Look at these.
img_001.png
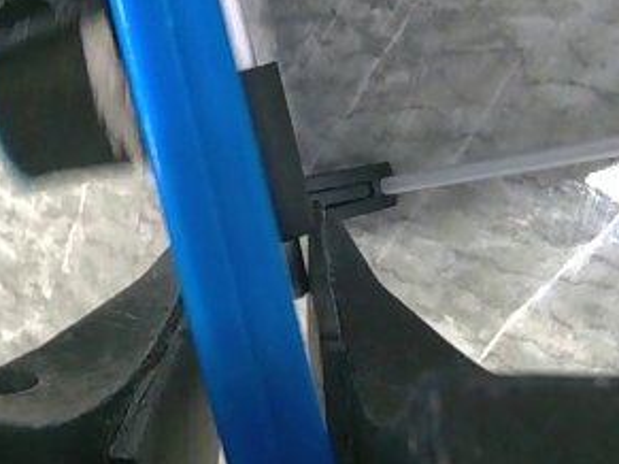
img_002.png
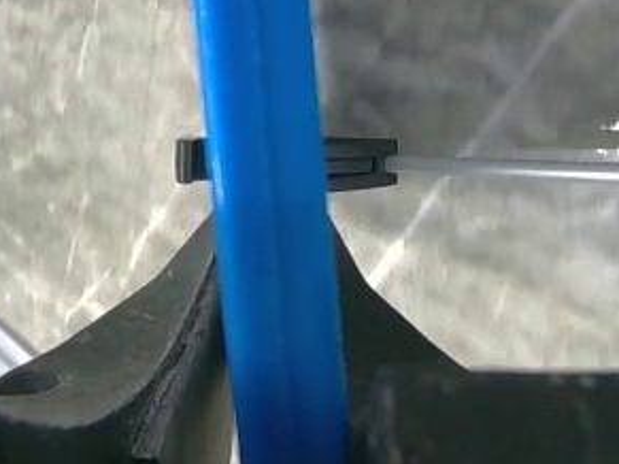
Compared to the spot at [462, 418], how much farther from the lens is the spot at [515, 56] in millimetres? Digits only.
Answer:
182
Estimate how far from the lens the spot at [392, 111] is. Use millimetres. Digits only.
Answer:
245
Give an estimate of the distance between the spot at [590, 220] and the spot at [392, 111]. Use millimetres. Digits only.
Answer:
65
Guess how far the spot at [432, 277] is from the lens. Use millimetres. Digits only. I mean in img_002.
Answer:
253
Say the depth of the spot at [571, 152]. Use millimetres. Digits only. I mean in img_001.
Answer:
202
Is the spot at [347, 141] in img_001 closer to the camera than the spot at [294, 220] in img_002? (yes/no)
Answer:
No.
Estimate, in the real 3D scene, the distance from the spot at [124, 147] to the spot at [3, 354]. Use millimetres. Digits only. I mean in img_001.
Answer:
345
